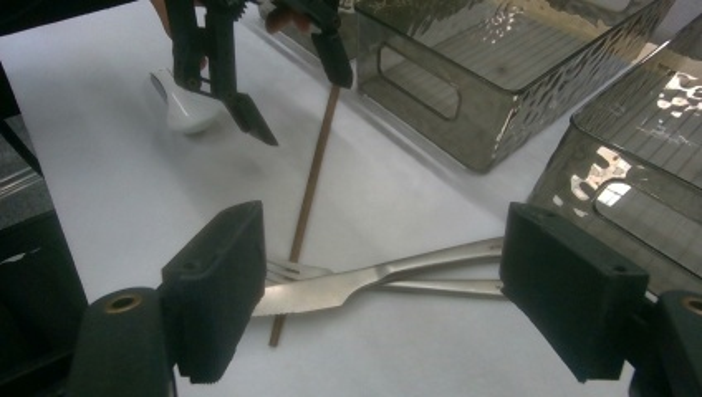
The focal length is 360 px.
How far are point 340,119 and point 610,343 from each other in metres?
0.27

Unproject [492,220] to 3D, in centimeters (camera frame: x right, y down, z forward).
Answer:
(9.9, 1.5, 24.9)

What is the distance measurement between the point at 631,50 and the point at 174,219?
1.375 ft

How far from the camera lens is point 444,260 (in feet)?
0.73

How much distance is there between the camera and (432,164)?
282 mm

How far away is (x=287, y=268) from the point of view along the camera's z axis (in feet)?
0.75

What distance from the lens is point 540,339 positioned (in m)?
0.20

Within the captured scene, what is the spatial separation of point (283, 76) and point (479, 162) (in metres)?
0.21

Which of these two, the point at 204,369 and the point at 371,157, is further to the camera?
the point at 371,157

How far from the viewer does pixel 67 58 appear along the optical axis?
15.17 inches

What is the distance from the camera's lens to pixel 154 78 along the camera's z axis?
0.33 meters

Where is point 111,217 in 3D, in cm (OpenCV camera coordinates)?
(-17.3, 1.4, 25.9)

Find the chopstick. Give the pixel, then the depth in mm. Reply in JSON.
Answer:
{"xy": [310, 191], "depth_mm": 269}

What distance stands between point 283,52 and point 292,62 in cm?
2.2

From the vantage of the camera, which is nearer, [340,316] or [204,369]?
[204,369]

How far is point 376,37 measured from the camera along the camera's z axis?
0.28 meters

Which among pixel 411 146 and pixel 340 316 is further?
pixel 411 146

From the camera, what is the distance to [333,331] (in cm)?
20.6
